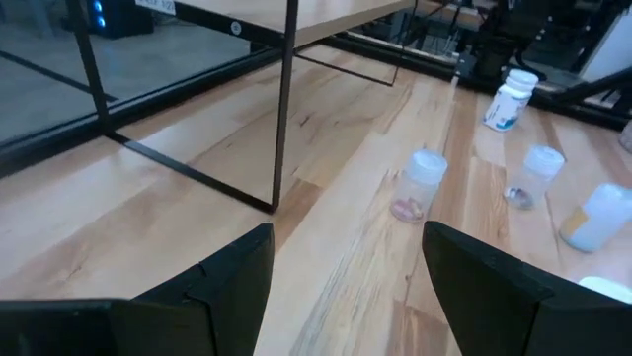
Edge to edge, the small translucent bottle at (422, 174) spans 3.3 centimetres.
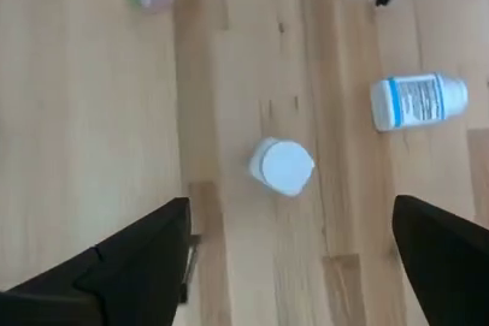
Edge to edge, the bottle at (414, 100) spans 4.7 centimetres.
